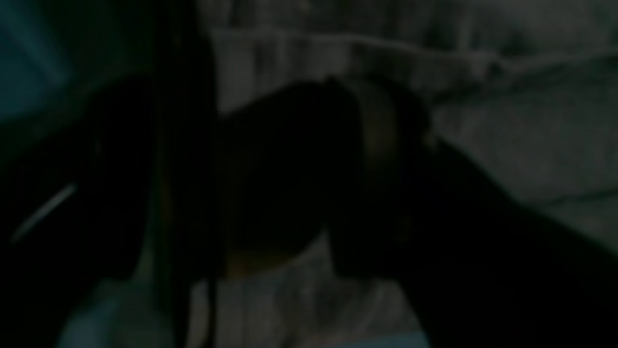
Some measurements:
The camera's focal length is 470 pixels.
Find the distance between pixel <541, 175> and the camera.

150 mm

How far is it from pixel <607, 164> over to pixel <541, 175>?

22 mm

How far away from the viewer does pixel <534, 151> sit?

148 mm

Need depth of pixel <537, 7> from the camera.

133 mm

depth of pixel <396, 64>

125 mm

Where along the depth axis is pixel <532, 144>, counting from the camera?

147 mm

